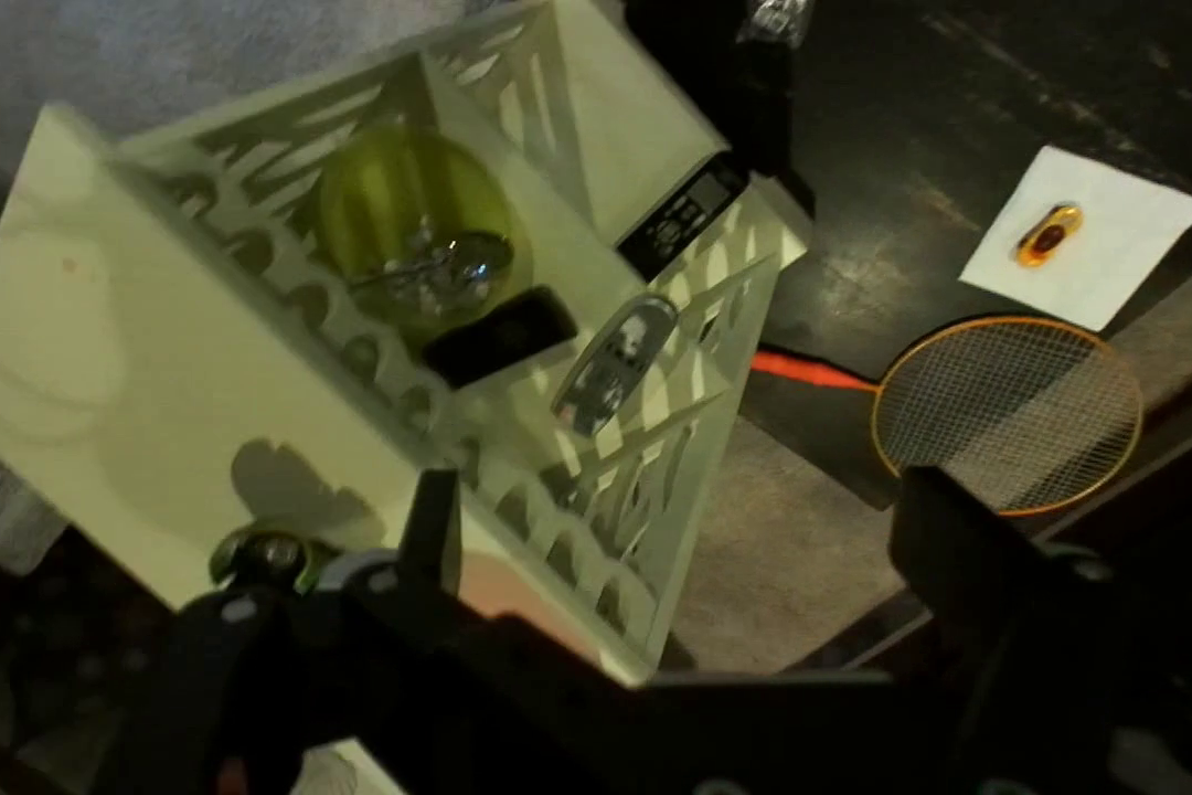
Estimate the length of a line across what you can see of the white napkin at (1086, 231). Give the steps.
Actual span ≈ 16.7 cm
Endpoints: (1055, 315), (1111, 168)
Span in the image = sqrt((1111 - 1055)^2 + (315 - 168)^2) = 157 px
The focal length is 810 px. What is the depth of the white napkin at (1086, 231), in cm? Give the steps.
Distance = focal length * actual span / span in the image = 810 * 16.7 / 157 = 86.2 cm
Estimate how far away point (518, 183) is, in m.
0.66
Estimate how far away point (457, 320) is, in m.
0.73
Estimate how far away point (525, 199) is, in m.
0.66
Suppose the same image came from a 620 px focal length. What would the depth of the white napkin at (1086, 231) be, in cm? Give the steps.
Distance = focal length * actual span / span in the image = 620 * 16.7 / 157 = 65.9 cm
